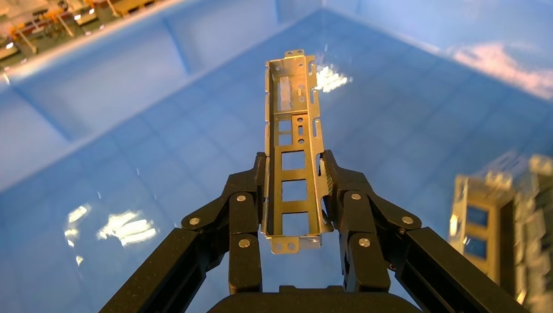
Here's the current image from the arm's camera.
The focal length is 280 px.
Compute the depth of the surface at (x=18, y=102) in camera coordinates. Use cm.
20.6 cm
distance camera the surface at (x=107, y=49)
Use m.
0.225 m
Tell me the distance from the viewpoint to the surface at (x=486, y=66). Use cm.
25.5 cm
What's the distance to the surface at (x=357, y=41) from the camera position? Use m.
0.303 m
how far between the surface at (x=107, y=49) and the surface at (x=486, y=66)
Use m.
0.327 m
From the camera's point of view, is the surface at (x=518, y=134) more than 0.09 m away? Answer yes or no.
yes
